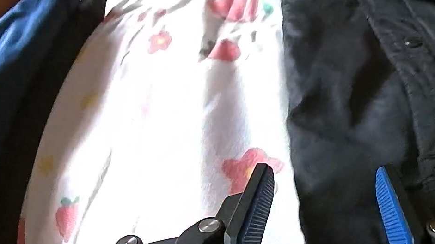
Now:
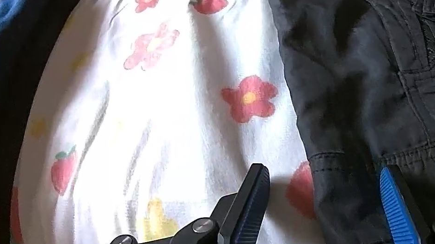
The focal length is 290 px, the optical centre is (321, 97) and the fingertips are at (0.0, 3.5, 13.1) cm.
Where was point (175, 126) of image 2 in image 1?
[175, 196]
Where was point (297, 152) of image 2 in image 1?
out of view
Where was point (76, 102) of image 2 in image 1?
[82, 146]
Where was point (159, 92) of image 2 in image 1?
[162, 154]
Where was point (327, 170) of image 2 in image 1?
out of view
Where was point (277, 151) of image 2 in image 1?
[275, 241]
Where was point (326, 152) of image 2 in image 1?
out of view
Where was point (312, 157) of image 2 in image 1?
out of view
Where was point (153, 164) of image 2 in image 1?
[151, 234]
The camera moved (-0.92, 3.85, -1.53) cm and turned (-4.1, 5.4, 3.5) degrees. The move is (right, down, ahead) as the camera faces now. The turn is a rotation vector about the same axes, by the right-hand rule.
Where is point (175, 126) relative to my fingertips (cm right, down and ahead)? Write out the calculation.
In image 1: (175, 196)
Lens distortion: too large to triangulate
Depth ≈ 16.4 cm
Right of the camera ≈ -9.1 cm
Down from the camera ≈ 1.8 cm
From the fingertips = (right, down, depth) − fingertips = (-9.1, 1.8, 16.4) − (0.0, 3.5, 13.1) = (-9.1, -1.7, 3.3) cm
Between the fingers? no
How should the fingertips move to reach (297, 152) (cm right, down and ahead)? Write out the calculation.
In image 1: out of view, so can't triangulate
Depth ≈ 15.7 cm
Right of the camera = (x − centre x) × depth ÷ focal length = (297 − 321) × 15.7 ÷ 290 = -1.3 cm
Down from the camera = (y − centre y) × depth ÷ focal length = (152 − 97) × 15.7 ÷ 290 = 3.0 cm
From the fingertips = (right, down, depth) − fingertips = (-1.3, 3.0, 15.7) − (0.0, 3.5, 13.1) = (-1.3, -0.5, 2.6) cm
Between the fingers? no
